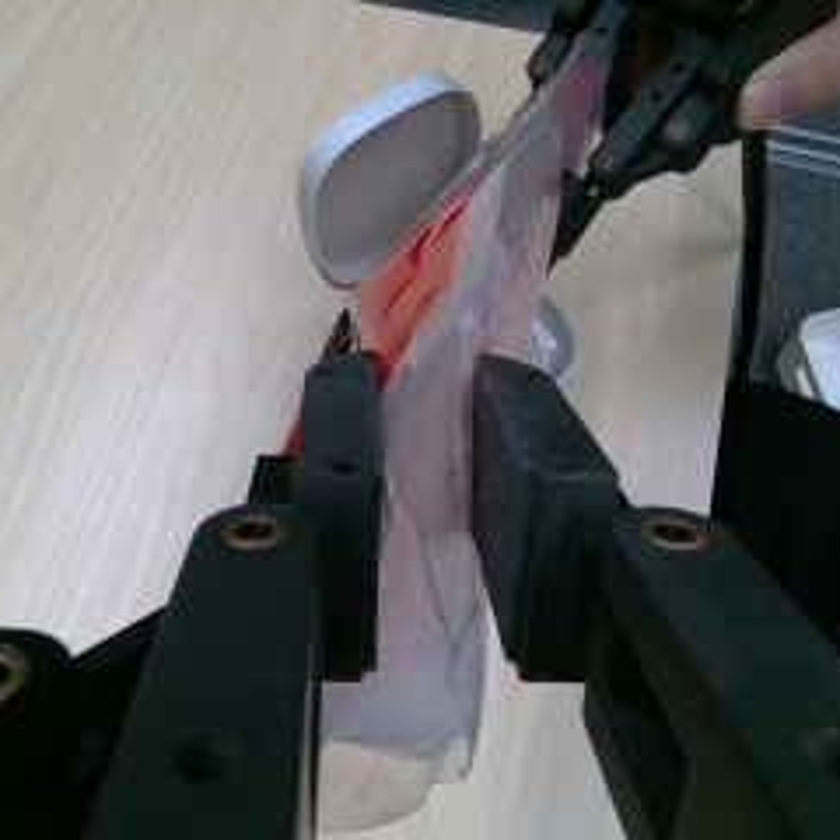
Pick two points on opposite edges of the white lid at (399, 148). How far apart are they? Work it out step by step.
Real span ≈ 7.4 cm
Edge pixels: (306, 242), (460, 89)
Apparent span = √((460 - 306)² + (242 - 89)²) = 217 px
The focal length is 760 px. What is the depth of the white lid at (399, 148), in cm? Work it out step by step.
Distance = focal length × real span / apparent span = 760 × 7.4 / 217 = 25.9 cm
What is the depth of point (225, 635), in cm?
6.3
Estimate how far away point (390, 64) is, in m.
0.503
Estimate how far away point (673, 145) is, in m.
0.235
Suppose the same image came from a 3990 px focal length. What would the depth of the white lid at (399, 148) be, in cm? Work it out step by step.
Distance = focal length × real span / apparent span = 3990 × 7.4 / 217 = 136.1 cm
